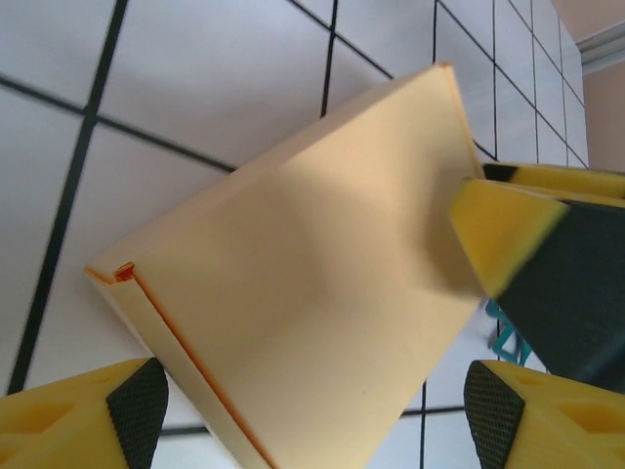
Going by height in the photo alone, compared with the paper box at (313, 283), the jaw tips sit lower.
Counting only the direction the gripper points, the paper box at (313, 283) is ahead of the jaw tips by 3 cm.
